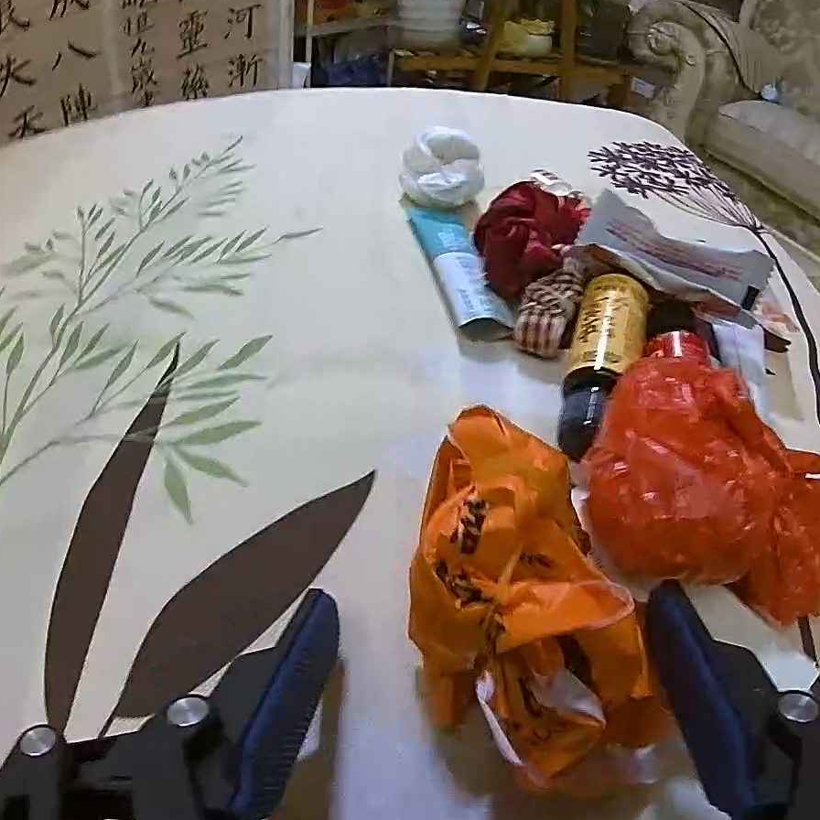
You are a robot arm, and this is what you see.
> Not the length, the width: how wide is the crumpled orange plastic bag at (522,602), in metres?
0.040 m
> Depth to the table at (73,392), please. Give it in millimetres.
154 mm
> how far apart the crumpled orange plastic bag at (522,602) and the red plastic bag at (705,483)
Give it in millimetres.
45 mm
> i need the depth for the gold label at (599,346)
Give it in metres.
0.167 m
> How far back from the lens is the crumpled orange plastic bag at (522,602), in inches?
3.7 in
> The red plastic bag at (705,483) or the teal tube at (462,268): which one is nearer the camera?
The red plastic bag
